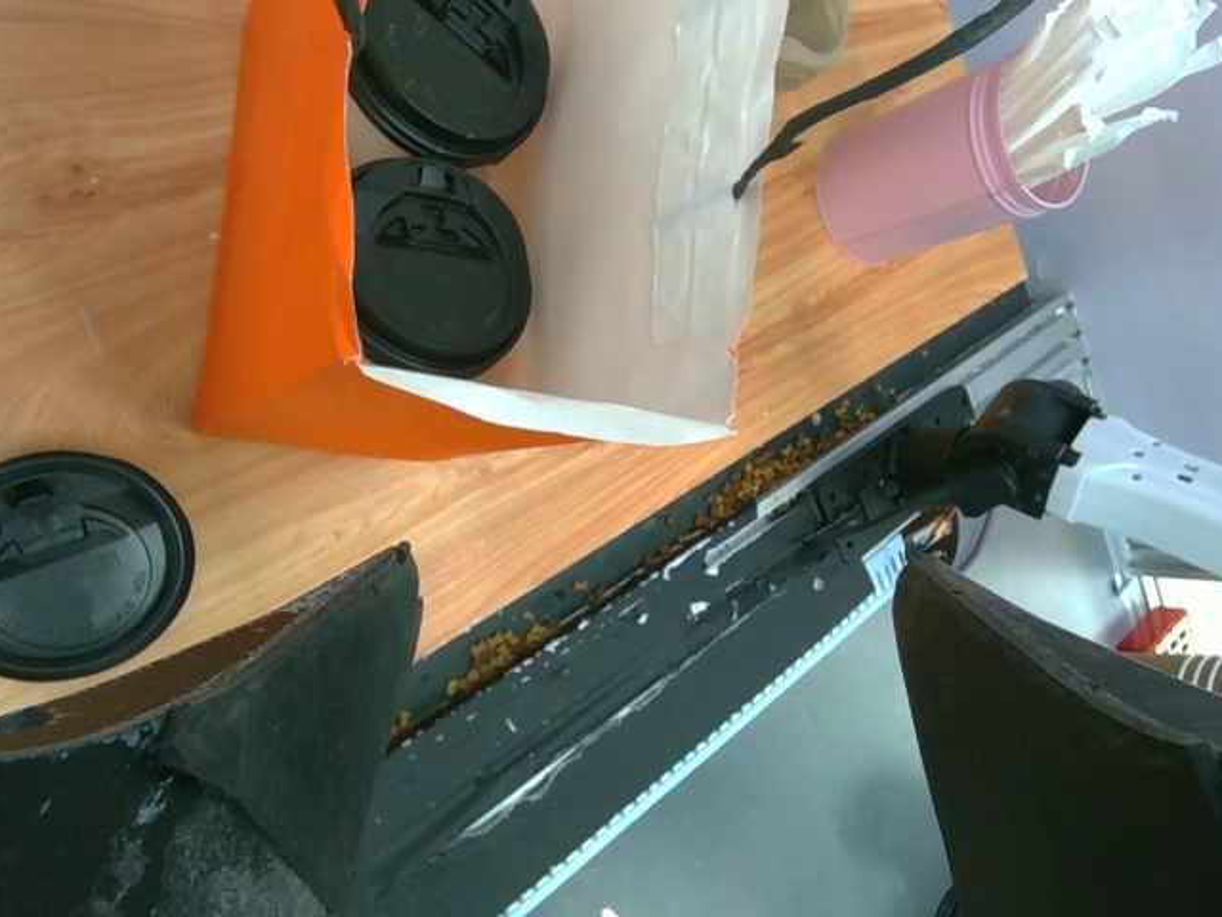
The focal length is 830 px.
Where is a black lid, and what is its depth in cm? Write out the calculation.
Position in the image: (56, 543)
Endpoints: (53, 453), (53, 679)
Size in the image = 679 - 453 = 226 px
Actual size ≈ 9.1 cm
Distance = focal length · actual size / size in the image = 830 · 9.1 / 226 = 33.4 cm
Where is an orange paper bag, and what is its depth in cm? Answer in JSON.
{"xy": [617, 373], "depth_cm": 29.2}
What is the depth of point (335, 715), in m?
0.108
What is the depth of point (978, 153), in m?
0.516
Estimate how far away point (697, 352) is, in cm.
25.3
